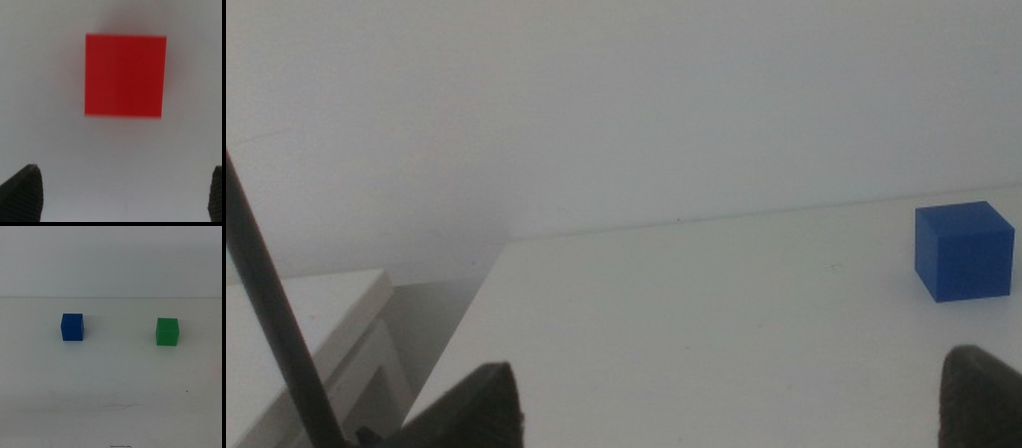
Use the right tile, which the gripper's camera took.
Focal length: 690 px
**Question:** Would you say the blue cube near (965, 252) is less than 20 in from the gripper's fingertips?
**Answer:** Yep.

